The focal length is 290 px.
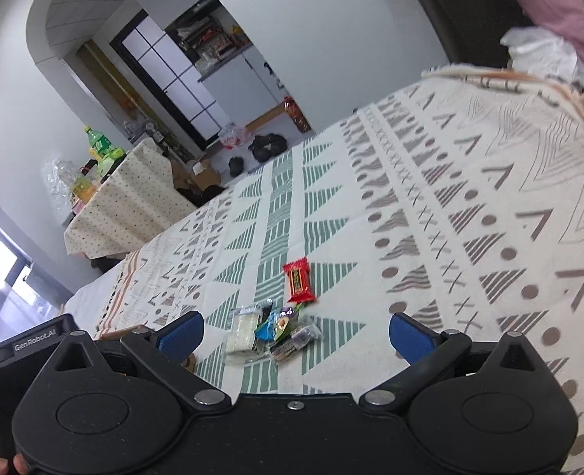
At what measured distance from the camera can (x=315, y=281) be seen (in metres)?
0.338

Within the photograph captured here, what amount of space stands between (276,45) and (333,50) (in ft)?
0.925

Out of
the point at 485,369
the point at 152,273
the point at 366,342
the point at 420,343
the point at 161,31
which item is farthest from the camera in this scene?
the point at 161,31

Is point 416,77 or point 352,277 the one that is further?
point 416,77

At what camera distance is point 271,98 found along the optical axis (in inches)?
97.47

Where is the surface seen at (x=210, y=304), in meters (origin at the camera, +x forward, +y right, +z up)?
(0.429, -0.126, -0.103)

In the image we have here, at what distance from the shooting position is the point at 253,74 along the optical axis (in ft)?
7.580

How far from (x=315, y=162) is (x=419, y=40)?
121.1 cm

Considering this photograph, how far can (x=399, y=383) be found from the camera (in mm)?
60

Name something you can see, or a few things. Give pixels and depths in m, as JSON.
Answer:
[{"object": "white pack", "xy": [243, 334], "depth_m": 0.311}, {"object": "dotted tablecloth table", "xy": [132, 205], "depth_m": 0.936}]

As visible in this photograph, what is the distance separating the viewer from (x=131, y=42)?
2329 millimetres

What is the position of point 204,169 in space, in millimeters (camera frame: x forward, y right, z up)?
(2111, -671, 520)

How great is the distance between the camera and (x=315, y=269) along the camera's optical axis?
1.156ft

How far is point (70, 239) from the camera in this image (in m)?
0.916

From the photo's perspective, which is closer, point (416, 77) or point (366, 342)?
point (366, 342)

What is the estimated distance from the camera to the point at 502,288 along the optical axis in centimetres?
19.2

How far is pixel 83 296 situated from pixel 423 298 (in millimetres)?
1292

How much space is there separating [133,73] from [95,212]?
272.6 centimetres
